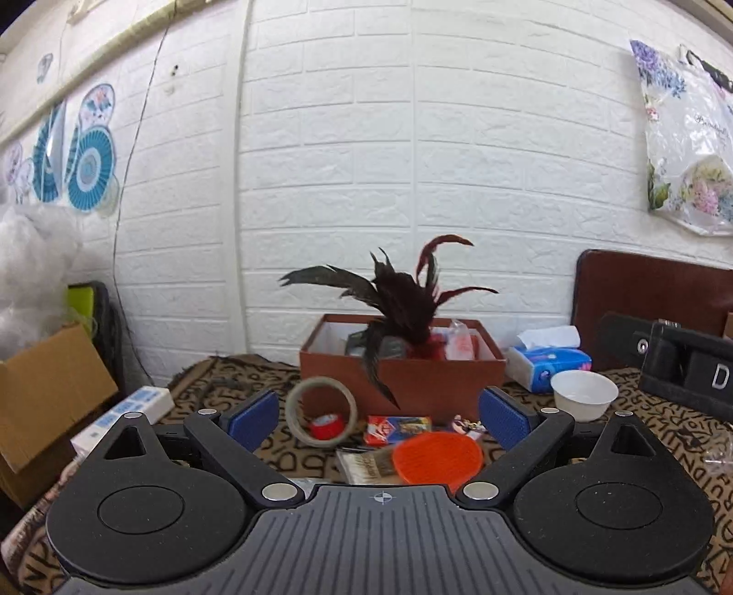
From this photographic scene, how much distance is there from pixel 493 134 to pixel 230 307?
0.587m

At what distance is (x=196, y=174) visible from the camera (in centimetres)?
56.6

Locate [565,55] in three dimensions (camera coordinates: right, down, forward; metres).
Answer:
(0.364, -0.500, 0.455)

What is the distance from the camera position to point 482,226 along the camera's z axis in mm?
570

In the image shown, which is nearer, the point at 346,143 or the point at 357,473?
the point at 357,473

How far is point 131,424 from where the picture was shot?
7.7cm

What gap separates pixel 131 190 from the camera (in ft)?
1.895

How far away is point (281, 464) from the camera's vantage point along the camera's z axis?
0.379 meters

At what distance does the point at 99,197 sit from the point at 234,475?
2.888 ft

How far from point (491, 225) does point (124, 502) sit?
609mm

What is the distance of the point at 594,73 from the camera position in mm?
459

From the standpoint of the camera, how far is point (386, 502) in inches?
2.29

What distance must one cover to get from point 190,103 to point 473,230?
2.026 ft

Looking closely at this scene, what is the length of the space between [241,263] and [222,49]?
45.9cm

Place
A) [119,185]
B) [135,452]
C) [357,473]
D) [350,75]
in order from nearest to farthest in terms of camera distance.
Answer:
[135,452] → [357,473] → [350,75] → [119,185]

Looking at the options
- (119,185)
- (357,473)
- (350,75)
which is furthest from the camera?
(119,185)

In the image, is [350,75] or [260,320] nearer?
[350,75]

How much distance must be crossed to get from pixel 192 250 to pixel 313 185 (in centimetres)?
28.2

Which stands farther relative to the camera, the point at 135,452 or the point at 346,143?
the point at 346,143

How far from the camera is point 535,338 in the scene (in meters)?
0.569

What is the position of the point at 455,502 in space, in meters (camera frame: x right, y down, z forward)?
(0.015, 0.037, 0.058)

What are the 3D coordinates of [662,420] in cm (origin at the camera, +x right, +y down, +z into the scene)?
(46.9, 18.3, 40.1)

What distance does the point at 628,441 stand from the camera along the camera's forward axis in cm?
7.4
